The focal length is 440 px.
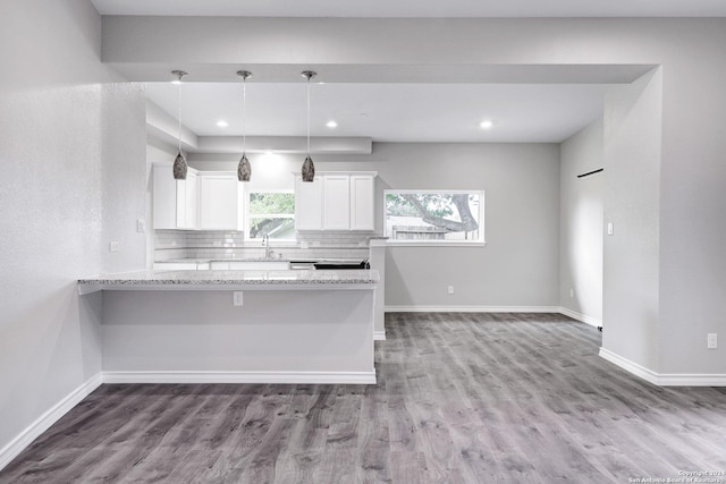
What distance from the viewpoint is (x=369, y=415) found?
2830 millimetres

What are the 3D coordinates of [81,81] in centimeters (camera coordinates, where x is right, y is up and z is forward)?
(-191, 109, 300)

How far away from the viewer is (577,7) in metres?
3.15

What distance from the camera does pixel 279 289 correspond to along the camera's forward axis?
335cm

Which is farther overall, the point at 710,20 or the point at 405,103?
the point at 405,103

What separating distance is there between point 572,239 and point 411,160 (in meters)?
2.69

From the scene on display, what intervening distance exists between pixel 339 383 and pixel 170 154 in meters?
4.63

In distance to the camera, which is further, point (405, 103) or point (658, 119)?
point (405, 103)

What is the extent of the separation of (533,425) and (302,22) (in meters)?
3.20

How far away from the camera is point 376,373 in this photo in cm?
371

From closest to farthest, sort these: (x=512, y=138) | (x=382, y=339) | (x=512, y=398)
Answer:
(x=512, y=398), (x=382, y=339), (x=512, y=138)

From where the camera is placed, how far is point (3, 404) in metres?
2.27

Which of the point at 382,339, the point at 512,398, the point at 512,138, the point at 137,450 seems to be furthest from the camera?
the point at 512,138

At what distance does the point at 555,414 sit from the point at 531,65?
2.48 meters

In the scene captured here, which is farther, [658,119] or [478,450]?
[658,119]

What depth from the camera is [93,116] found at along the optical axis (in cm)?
316

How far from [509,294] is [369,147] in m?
3.18

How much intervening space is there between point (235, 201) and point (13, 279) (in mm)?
4330

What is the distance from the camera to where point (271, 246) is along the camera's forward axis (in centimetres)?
693

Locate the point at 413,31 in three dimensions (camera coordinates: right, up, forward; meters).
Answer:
(0.38, 1.57, 3.29)

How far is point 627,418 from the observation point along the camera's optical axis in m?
2.79

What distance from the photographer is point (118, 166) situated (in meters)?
3.49

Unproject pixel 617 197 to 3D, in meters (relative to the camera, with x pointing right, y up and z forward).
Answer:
(2.28, 0.40, 3.95)
